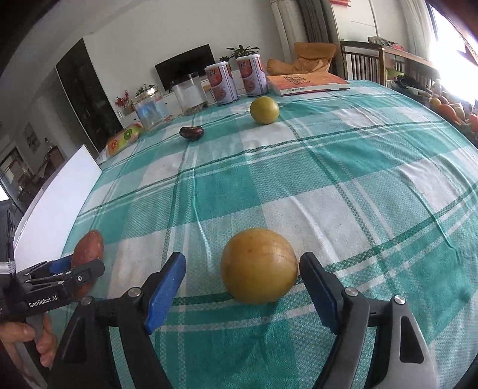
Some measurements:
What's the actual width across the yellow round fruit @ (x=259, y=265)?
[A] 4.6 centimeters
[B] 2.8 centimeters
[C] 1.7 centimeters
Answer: [A]
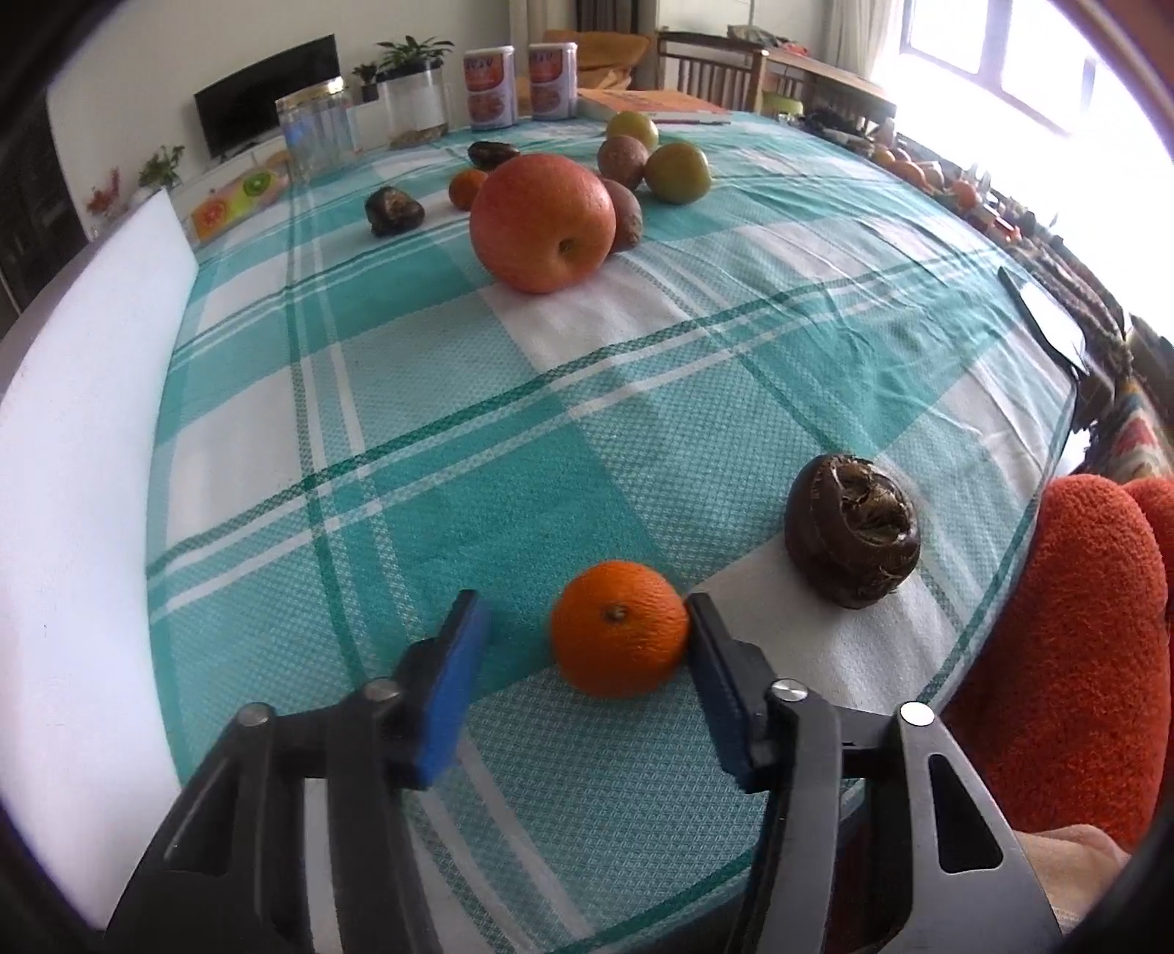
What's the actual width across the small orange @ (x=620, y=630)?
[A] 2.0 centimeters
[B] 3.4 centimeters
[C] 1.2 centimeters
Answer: [B]
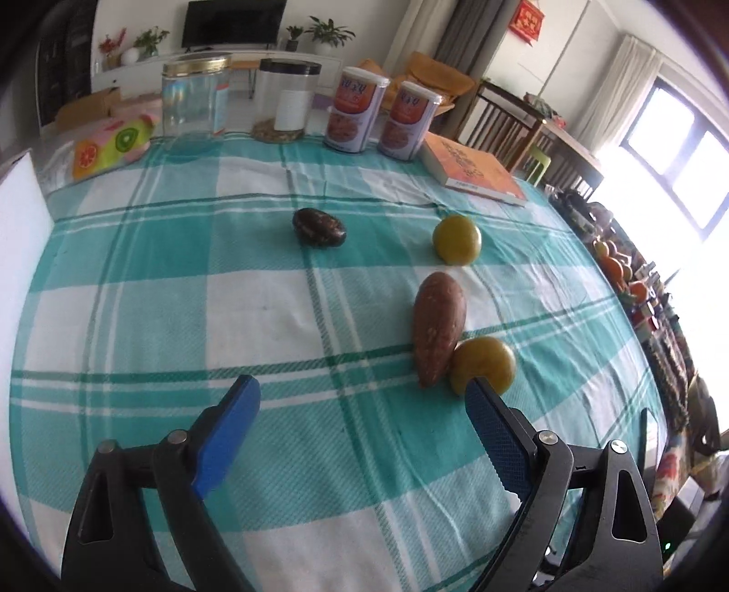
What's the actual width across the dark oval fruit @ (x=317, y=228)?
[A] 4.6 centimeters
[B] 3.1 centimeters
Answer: [B]
